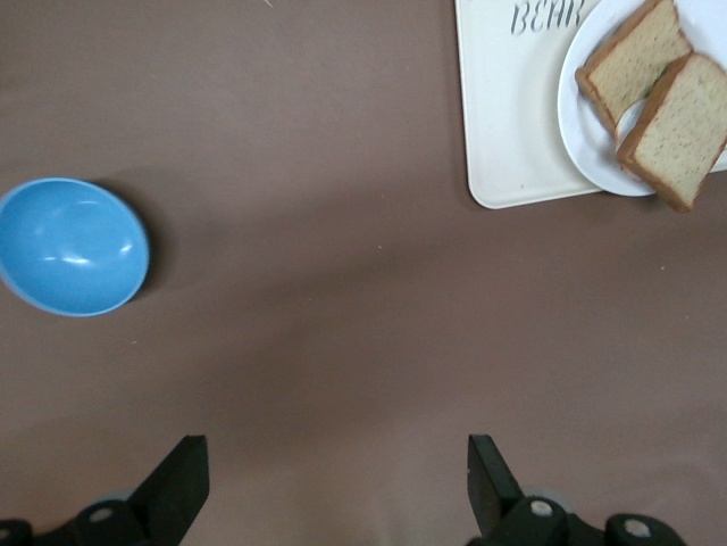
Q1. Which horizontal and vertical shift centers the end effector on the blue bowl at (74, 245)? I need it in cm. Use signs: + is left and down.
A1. [+29.6, -7.1]

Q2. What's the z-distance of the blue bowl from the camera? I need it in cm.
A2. 45.6

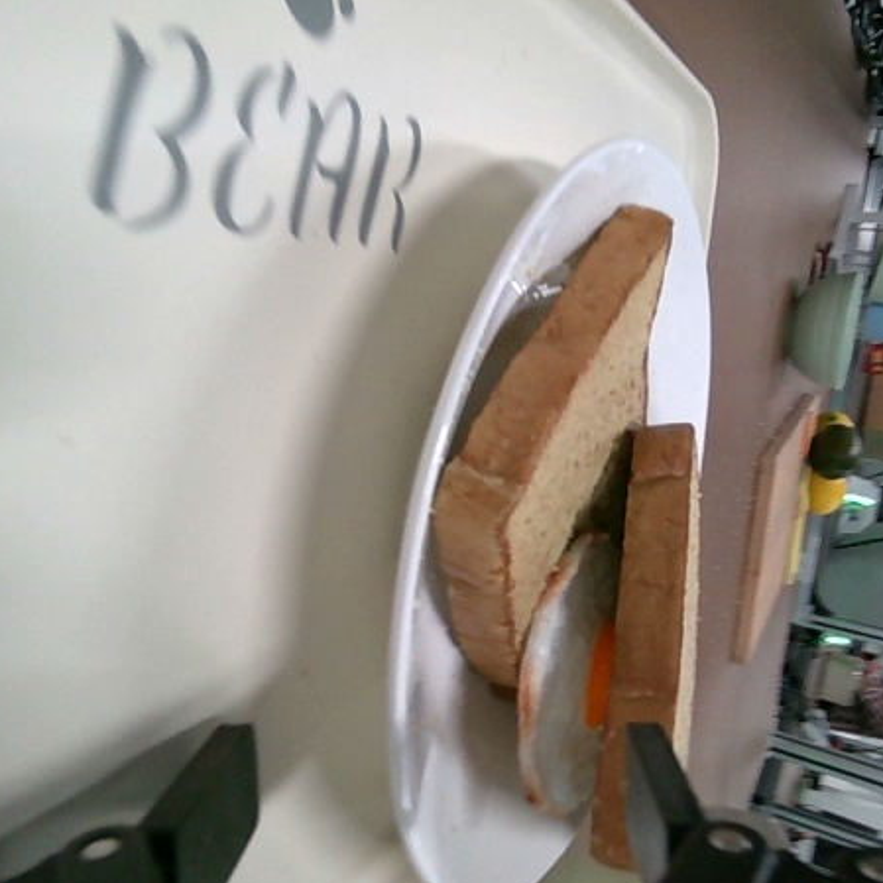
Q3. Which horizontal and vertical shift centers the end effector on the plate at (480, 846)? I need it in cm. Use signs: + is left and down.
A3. [-0.8, +5.3]

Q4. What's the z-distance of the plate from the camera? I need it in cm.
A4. 21.9

